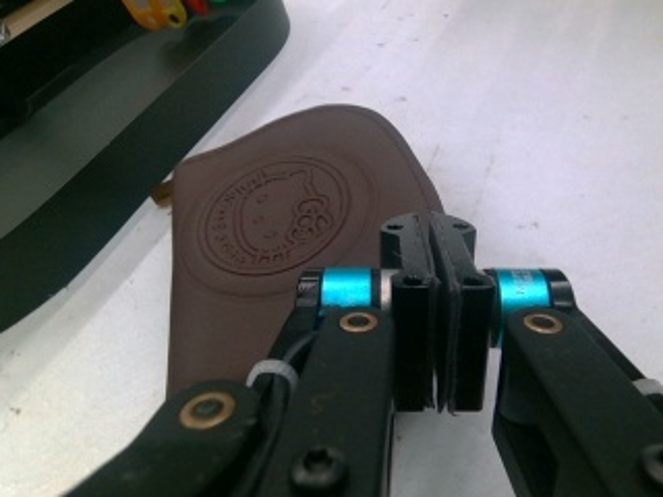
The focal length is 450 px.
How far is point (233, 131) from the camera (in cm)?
22.0
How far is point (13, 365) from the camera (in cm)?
15.7
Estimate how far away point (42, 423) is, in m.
0.140
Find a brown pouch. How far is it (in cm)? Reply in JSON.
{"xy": [286, 197], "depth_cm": 13.8}
